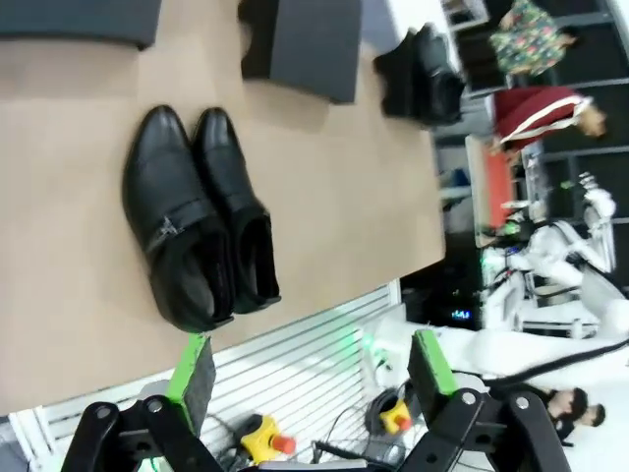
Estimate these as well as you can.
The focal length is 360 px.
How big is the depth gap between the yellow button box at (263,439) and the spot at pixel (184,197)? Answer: 9.4 inches
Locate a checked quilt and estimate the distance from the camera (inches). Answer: Not in frame
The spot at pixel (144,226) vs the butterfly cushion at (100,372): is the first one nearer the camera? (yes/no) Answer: Not in frame
